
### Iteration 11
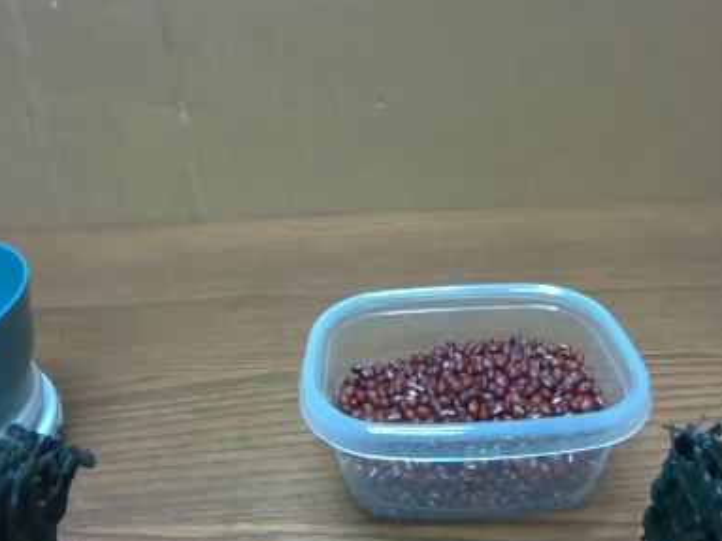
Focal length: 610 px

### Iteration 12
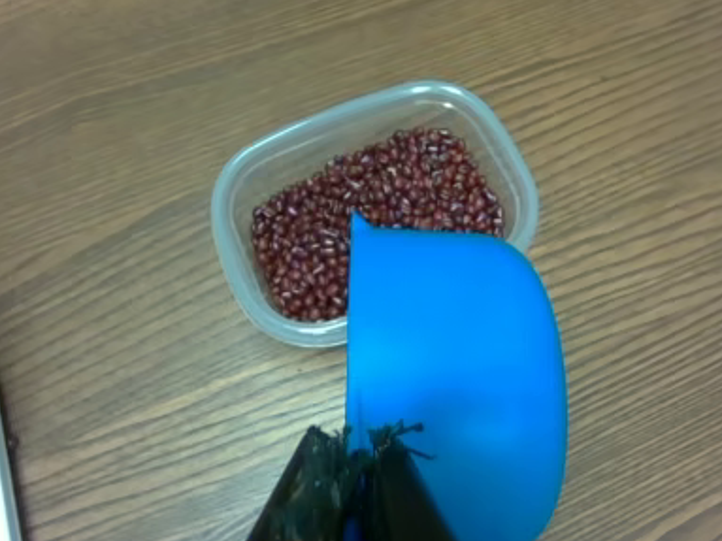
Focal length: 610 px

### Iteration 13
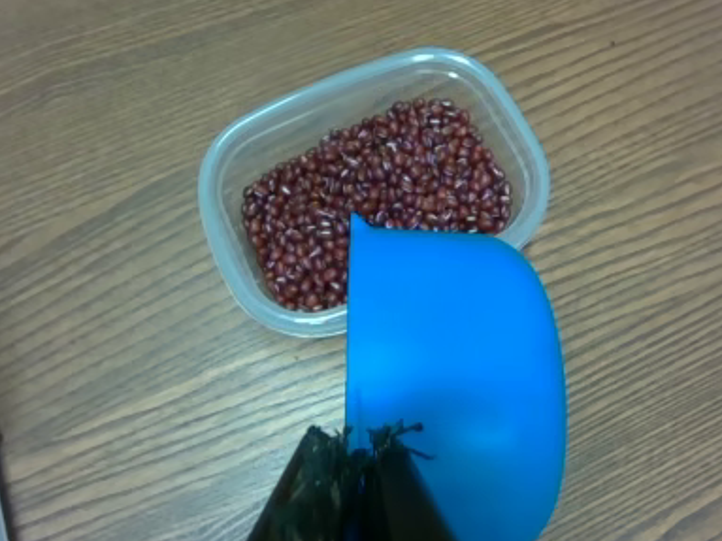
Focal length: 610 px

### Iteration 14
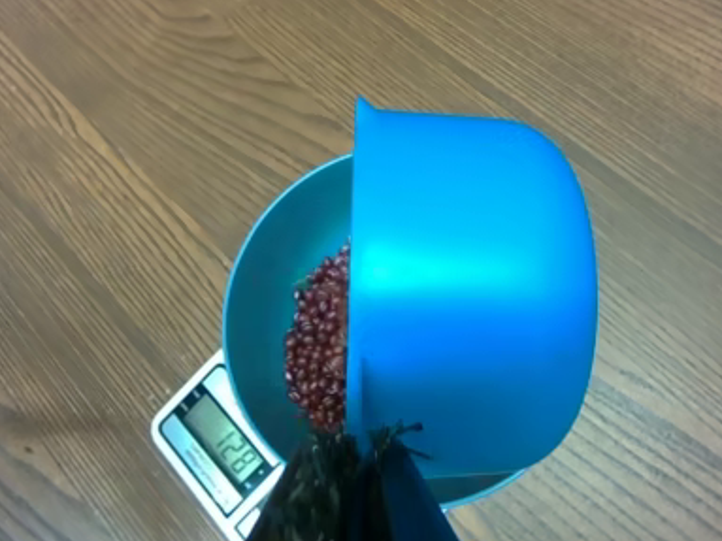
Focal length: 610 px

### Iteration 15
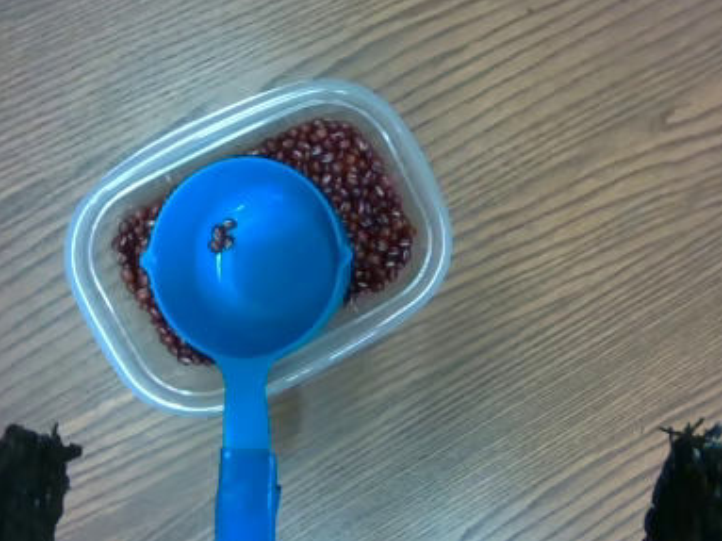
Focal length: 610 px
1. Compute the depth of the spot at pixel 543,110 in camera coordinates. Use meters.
Approximately 0.353m.
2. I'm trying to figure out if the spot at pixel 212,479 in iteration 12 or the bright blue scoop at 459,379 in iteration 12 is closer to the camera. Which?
The bright blue scoop at 459,379 in iteration 12.
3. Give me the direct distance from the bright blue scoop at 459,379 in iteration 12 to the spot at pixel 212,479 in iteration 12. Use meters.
Approximately 0.272m.
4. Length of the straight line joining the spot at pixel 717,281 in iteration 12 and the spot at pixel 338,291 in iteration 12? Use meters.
Approximately 0.231m.
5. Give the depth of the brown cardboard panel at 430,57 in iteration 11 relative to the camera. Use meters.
Approximately 0.558m.
